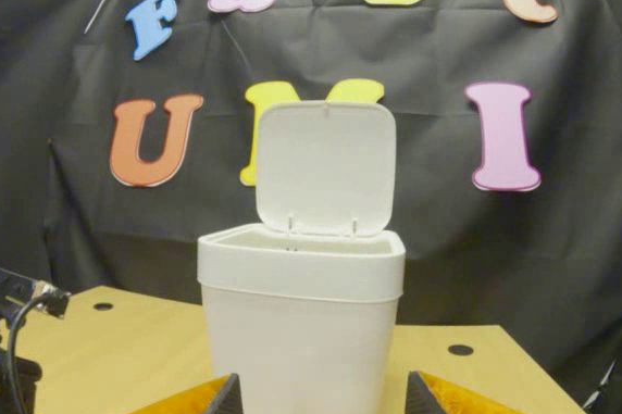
The distance from the camera to the lid at x=326, y=141 is 45.7 centimeters.
In reality, the lid at x=326, y=141 is 18.9 centimeters wide.
